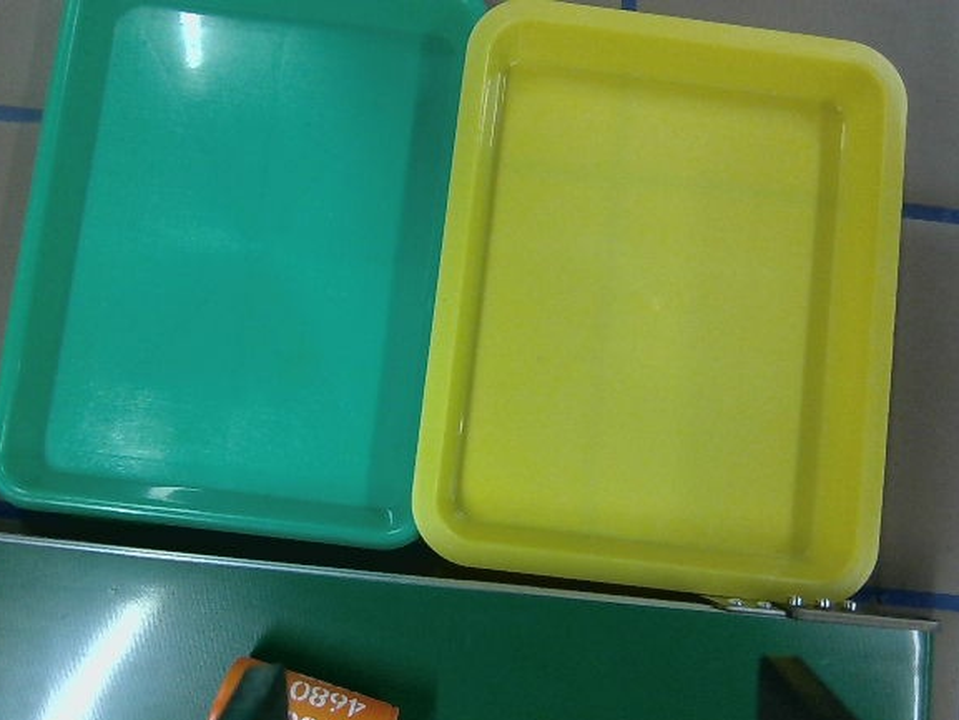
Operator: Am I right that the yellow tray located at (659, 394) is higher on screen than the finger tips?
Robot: Yes
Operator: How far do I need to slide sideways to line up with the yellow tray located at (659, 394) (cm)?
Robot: Right by 10.5 centimeters
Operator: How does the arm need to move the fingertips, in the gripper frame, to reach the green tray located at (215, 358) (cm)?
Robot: Left by 15.8 centimeters, up by 4.9 centimeters and forward by 30.3 centimeters
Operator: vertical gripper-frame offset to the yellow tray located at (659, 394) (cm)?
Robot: Up by 2.7 centimeters
